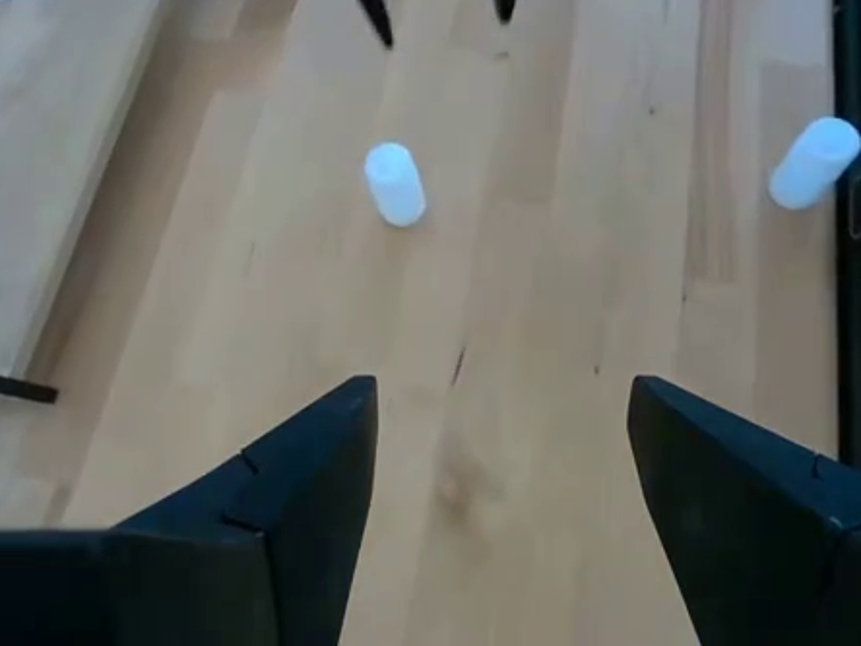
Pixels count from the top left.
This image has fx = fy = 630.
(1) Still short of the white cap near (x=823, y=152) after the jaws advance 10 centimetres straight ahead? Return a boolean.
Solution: true
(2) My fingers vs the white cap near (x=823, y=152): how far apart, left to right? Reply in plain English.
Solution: Laterally, the white cap near (x=823, y=152) lies away from the gripper tips by 21.6 centimetres to the right.
